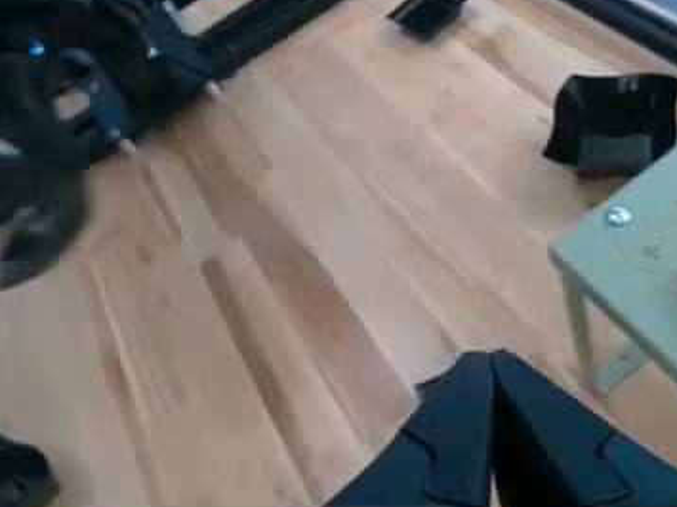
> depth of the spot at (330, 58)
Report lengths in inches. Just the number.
25.4
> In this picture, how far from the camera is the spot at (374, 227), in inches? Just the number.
19.4
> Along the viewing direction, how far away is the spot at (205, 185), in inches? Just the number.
23.9
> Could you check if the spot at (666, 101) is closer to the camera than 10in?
no
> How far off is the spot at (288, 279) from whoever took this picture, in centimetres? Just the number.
49.9
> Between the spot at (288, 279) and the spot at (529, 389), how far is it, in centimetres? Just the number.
42.0
